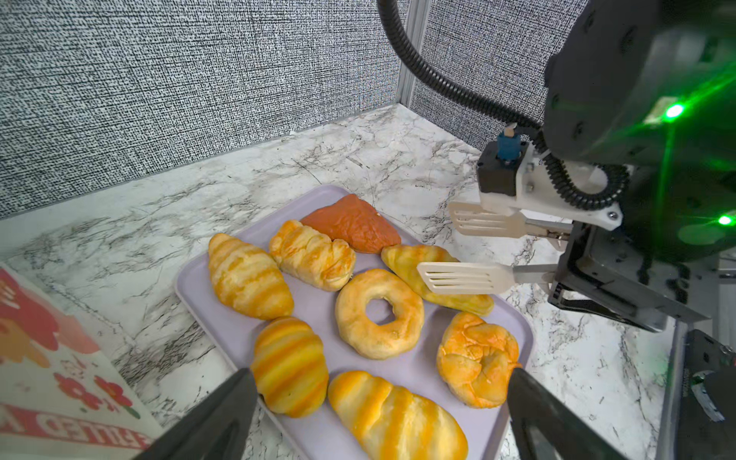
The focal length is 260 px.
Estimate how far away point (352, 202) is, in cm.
37.4
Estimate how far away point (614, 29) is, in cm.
9.0
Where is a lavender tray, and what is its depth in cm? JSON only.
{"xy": [318, 435], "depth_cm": 23.6}
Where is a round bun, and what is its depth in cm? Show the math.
Location: (379, 342)
Opposite edges: (345, 285), (413, 346)
Size in the image = sqrt((413 - 345)**2 + (346 - 285)**2) = 91 px
Actual size ~ 9.9 cm
Depth = focal length * actual size / size in the image = 260 * 9.9 / 91 = 28.3 cm
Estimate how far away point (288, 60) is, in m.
0.514
